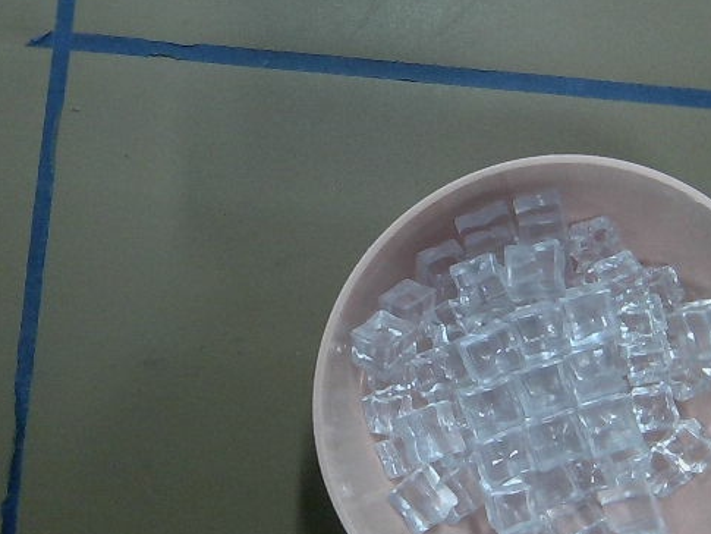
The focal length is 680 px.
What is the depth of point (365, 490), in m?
0.305
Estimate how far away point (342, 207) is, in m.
0.369
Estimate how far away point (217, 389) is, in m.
0.370
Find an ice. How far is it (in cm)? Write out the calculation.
Location: (422, 499)
Opposite edges: (406, 476), (439, 521)
Apparent size = √((439 − 406)² + (521 − 476)²) = 56 px
True size ≈ 2.6 cm
Depth = focal length × true size ÷ apparent size = 680 × 2.6 ÷ 56 = 31.6 cm
